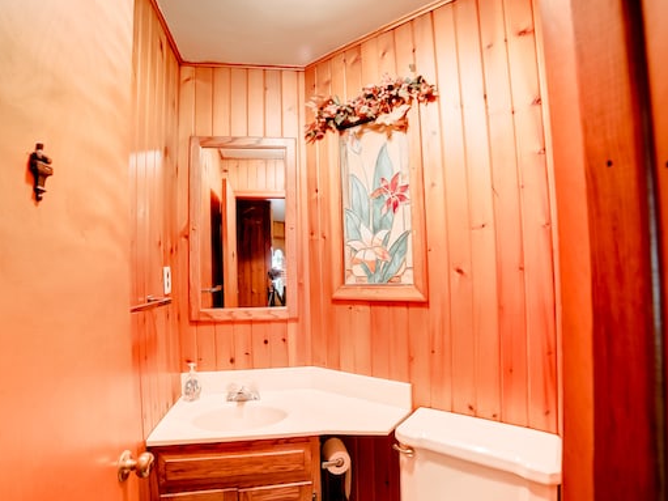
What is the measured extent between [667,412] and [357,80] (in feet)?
5.26

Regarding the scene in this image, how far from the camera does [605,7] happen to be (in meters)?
0.34

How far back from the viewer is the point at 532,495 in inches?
35.1

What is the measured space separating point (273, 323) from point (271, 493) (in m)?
0.71

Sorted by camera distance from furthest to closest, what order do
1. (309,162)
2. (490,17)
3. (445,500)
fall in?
(309,162) → (490,17) → (445,500)

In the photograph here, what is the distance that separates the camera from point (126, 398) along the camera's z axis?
75cm

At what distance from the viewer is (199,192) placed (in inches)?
62.9

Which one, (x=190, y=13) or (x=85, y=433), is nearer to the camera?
(x=85, y=433)

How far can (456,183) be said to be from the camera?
130 cm

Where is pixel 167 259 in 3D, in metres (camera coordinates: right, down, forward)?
(-0.76, 0.04, 1.42)

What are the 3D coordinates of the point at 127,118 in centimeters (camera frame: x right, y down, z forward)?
(-53, -34, 81)

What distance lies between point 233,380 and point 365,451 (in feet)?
2.36

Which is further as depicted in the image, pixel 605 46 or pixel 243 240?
pixel 243 240

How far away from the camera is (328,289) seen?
1.59 meters

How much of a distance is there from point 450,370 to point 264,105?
1551 mm

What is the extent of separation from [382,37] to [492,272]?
117 centimetres

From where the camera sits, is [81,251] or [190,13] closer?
[81,251]

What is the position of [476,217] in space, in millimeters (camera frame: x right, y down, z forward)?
(557, -126, 1264)

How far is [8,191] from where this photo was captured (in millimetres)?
434

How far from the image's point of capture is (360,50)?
61.2 inches

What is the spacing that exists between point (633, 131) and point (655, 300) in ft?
0.54

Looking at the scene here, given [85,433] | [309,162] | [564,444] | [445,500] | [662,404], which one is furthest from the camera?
[309,162]

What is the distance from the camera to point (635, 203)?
0.32 m
